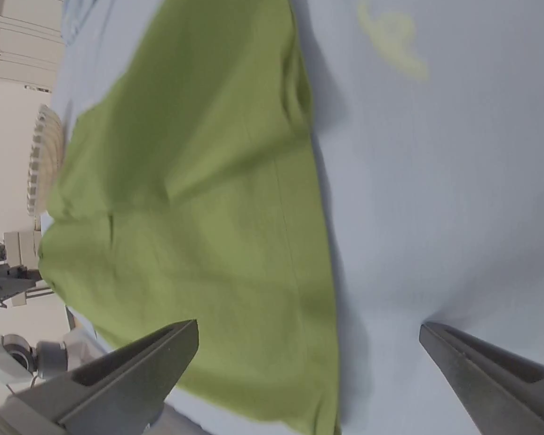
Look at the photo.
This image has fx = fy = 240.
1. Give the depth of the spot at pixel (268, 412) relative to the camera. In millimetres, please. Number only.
128
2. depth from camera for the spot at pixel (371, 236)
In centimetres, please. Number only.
9
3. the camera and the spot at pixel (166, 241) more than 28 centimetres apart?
No.
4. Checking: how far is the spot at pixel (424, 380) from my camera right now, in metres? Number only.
0.08
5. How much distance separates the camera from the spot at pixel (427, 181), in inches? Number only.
3
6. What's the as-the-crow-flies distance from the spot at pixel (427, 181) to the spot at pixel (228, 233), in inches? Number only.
4
